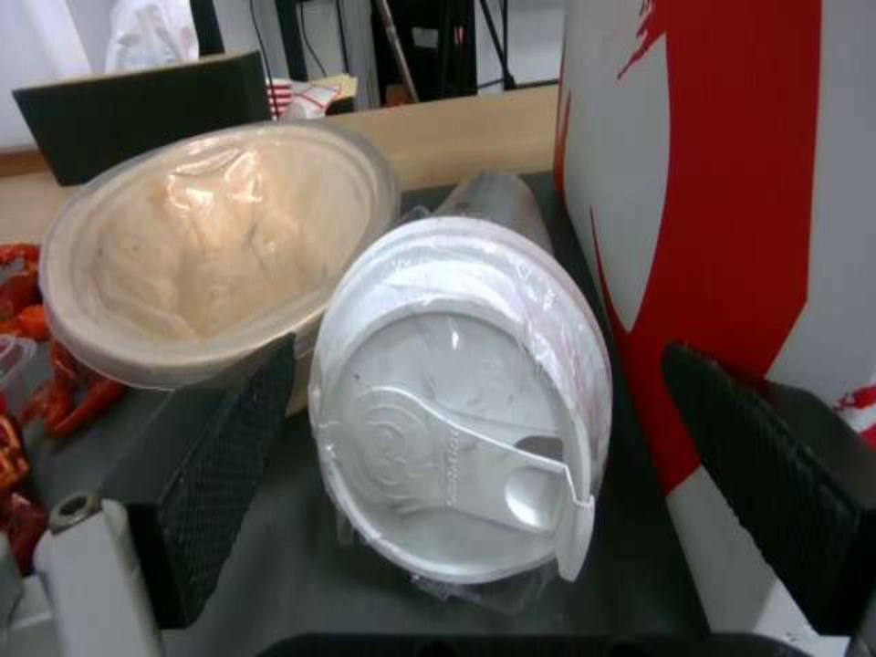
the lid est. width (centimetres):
8
